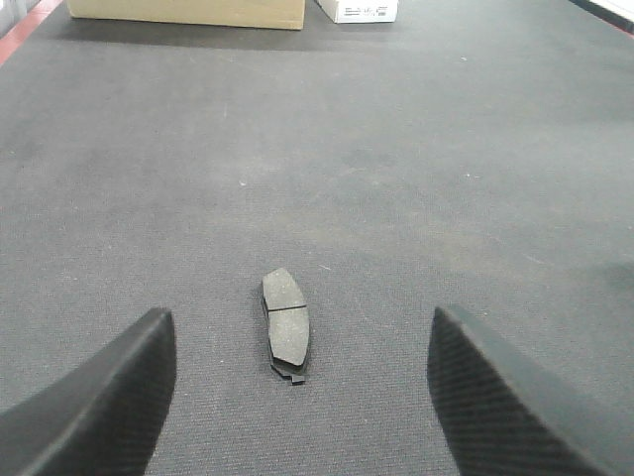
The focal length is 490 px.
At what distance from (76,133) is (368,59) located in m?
0.507

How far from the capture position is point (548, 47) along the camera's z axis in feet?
3.250

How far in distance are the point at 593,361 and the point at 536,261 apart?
11.3 cm

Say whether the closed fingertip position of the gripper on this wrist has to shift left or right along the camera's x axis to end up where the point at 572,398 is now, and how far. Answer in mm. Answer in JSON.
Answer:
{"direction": "right", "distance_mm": 43}

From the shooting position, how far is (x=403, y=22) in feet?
3.457

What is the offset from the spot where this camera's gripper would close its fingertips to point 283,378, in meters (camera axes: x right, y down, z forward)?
(-0.015, 0.089, 0.241)

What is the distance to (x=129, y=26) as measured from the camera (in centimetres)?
92.3

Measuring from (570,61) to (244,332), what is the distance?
86.0 cm

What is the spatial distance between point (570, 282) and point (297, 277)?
10.03 inches

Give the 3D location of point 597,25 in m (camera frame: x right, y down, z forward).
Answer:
(0.676, -0.440, 1.131)

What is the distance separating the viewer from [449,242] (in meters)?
0.492

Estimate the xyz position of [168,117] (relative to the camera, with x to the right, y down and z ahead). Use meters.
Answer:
(-0.180, -0.133, 0.659)

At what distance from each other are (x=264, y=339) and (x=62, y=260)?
0.657 feet

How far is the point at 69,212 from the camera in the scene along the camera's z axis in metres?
0.493

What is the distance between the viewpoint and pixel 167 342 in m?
0.113

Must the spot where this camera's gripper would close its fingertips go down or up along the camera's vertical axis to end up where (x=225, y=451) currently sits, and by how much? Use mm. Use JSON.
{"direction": "down", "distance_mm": 121}

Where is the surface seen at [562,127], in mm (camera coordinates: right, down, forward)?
(374, -129, 714)

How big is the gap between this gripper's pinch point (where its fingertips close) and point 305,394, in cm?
25.2

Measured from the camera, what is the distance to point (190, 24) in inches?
37.55

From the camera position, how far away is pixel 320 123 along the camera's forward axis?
67.6 cm

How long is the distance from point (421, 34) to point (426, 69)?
189mm

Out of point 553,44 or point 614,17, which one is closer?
point 553,44

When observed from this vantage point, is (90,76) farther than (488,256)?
Yes

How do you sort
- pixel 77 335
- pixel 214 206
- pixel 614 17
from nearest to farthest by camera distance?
pixel 77 335
pixel 214 206
pixel 614 17

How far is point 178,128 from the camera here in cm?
63.8

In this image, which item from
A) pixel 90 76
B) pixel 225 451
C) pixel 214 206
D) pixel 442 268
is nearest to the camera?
pixel 225 451

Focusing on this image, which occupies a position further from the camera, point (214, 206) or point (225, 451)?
point (214, 206)
